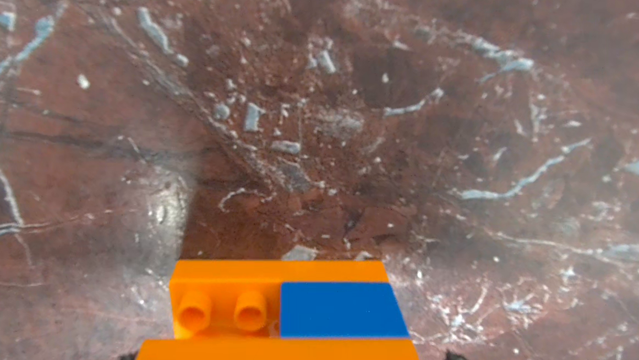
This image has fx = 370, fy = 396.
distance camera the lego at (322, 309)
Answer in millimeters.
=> 93 mm.
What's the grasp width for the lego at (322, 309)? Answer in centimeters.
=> 1.4 cm.
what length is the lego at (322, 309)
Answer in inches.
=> 1.2 in.
